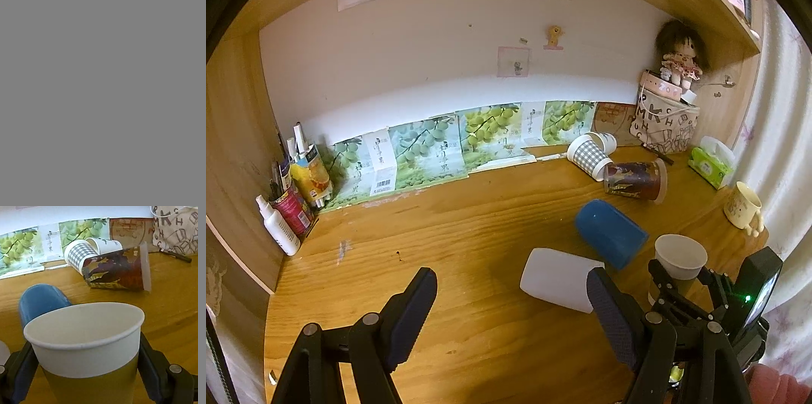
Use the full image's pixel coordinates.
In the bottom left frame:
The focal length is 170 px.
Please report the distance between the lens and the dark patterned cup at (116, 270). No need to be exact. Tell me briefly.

Roughly 11 inches from the viewpoint.

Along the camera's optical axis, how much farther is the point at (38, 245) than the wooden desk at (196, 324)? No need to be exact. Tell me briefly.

Roughly 10 inches farther from the camera.

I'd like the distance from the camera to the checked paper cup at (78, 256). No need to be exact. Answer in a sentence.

It's 14 inches away.

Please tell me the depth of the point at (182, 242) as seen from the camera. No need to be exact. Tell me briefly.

Somewhere near 18 inches.

